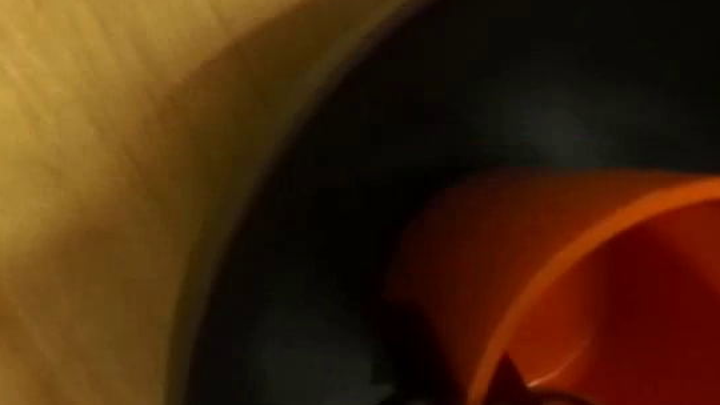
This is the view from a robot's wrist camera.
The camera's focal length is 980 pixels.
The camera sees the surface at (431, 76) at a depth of 20.0 cm.
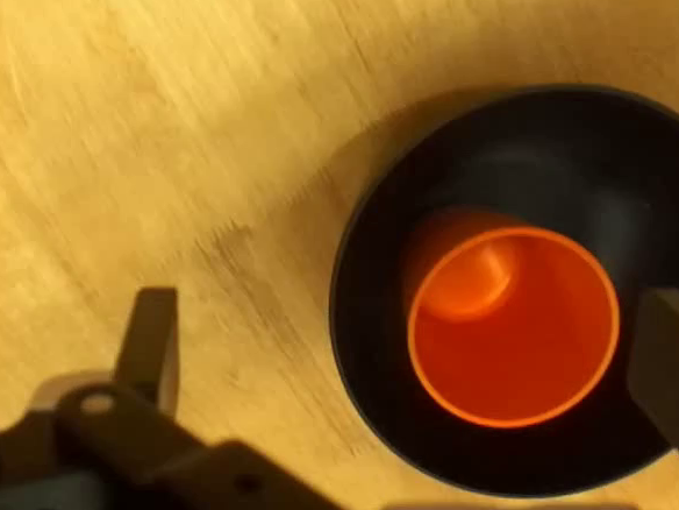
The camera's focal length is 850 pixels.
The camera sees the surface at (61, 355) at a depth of 39.7 cm.
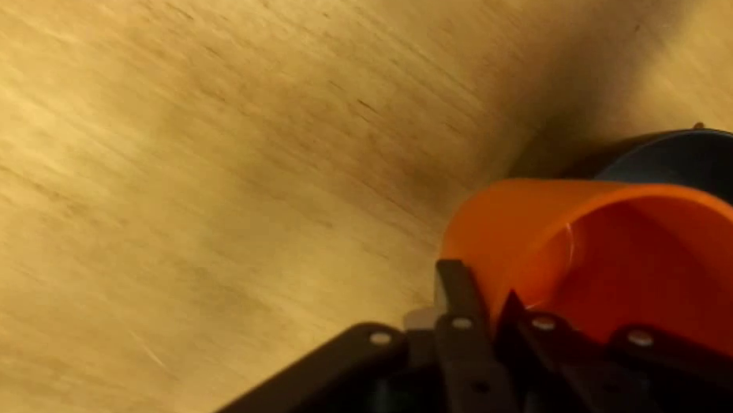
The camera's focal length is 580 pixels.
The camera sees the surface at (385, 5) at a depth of 29.0 cm.
